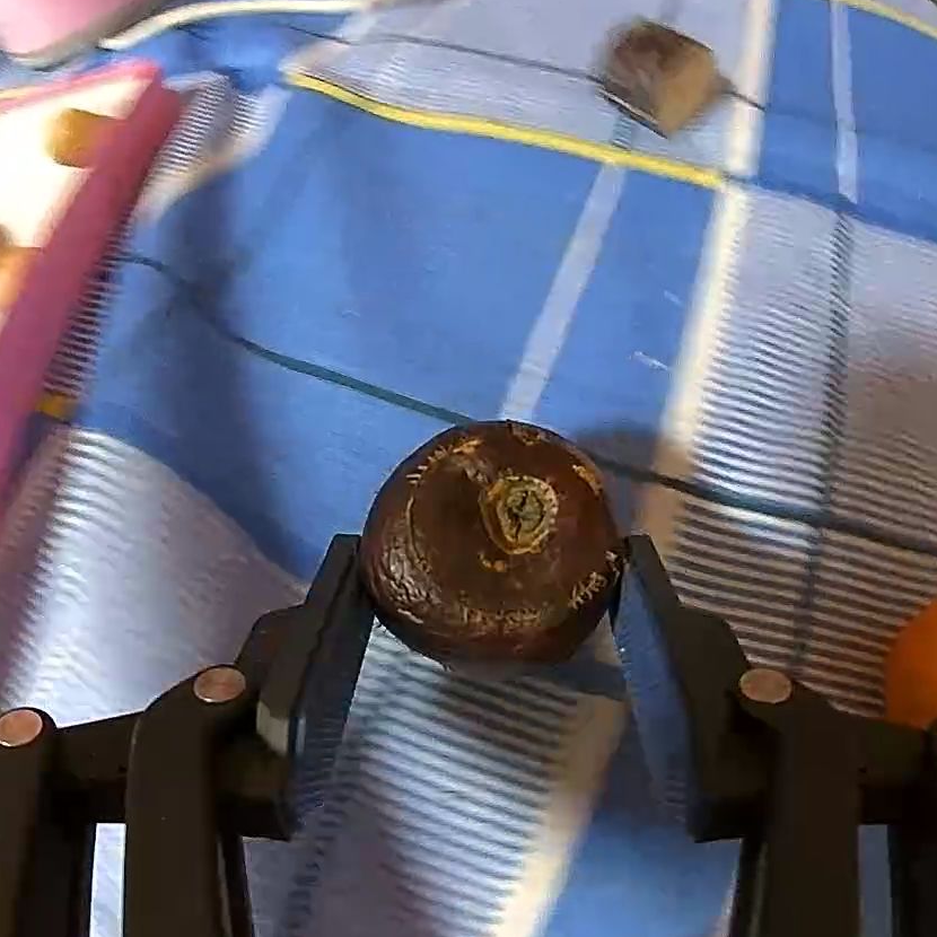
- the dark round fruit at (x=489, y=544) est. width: 41 mm
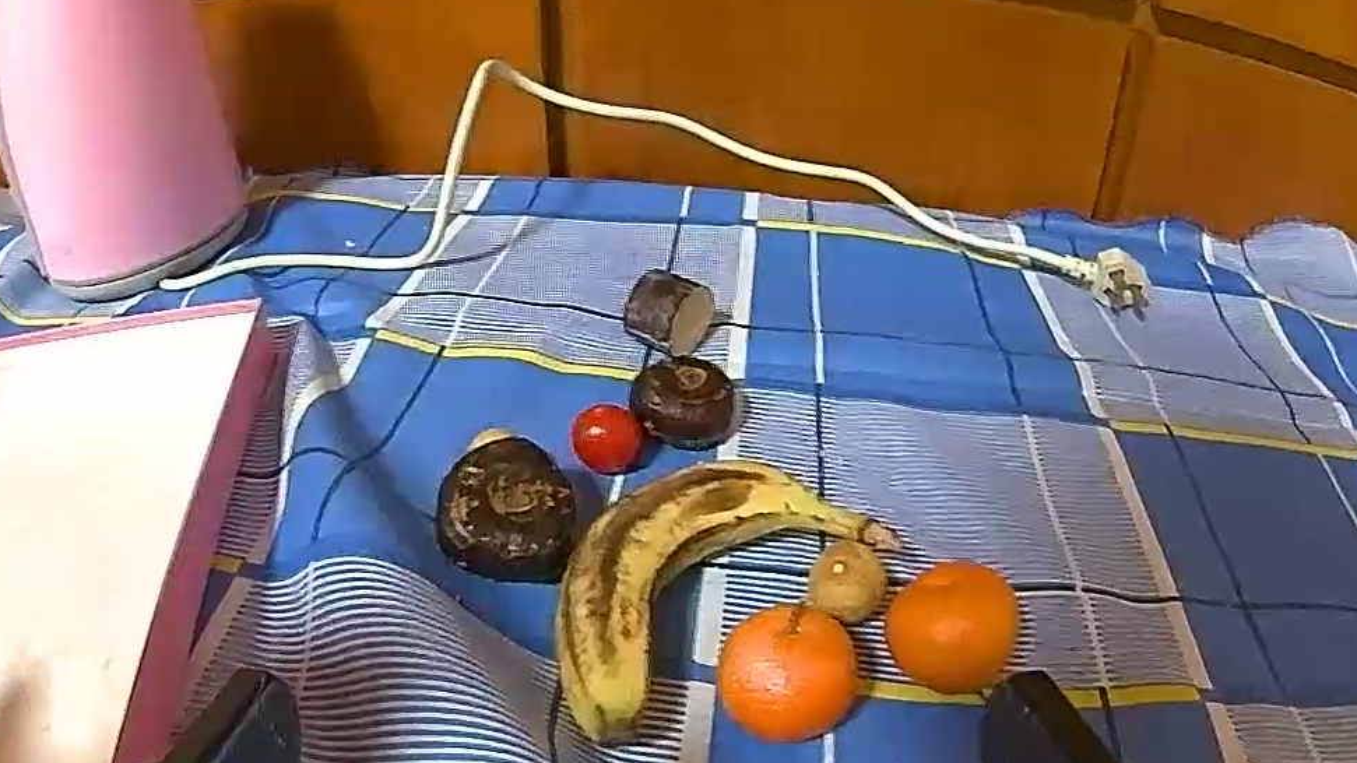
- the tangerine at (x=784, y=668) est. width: 38 mm
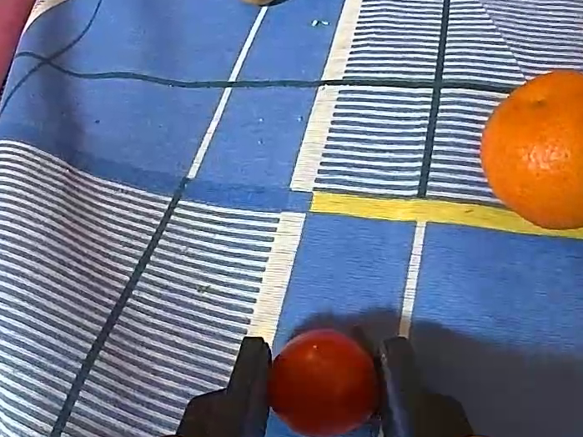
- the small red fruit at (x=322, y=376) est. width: 26 mm
